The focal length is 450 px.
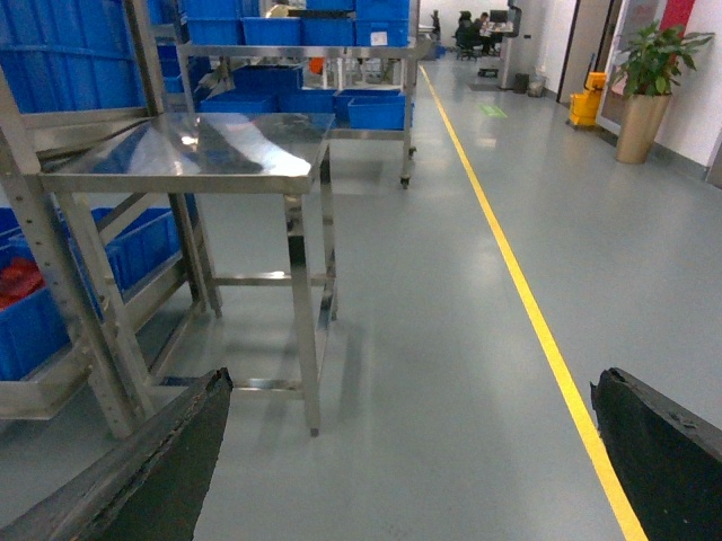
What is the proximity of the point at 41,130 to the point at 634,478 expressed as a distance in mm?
1138

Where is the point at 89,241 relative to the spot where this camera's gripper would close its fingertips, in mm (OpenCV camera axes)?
(-616, -107, 886)

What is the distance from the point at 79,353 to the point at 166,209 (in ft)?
2.472

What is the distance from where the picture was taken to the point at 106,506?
6.1 centimetres

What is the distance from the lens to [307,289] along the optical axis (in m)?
1.026

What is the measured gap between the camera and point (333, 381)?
150.8 centimetres

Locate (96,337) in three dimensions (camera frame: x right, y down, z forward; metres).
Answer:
(-0.656, 0.139, 1.093)

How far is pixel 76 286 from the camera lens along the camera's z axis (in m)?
1.014

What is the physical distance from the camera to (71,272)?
0.997 meters

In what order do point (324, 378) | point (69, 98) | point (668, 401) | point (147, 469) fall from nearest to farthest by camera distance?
point (147, 469), point (668, 401), point (69, 98), point (324, 378)

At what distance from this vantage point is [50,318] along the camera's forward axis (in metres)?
1.083

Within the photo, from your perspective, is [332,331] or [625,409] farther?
[332,331]

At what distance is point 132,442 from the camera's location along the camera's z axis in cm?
7.4

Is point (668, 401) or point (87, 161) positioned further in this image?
point (87, 161)

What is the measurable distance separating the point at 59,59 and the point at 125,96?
0.267 metres

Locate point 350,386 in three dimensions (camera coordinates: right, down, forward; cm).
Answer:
(-5.9, 34.9, 149.3)

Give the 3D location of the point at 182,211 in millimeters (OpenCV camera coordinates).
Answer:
(-633, -235, 1545)

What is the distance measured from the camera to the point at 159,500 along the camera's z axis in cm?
7.1

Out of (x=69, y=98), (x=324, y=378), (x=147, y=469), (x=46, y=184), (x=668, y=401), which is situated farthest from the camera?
(x=324, y=378)

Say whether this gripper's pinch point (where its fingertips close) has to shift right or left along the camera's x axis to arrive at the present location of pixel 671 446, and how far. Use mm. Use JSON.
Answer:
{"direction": "right", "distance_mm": 44}

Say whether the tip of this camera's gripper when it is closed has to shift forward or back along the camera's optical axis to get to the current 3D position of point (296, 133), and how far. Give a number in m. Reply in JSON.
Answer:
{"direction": "forward", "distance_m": 1.092}

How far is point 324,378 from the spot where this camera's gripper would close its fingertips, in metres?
1.465

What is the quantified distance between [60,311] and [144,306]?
1.395 feet

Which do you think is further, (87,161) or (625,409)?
(87,161)

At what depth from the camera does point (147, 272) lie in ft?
5.107

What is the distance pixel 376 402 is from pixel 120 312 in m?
0.771

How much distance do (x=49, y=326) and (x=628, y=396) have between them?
4.216ft
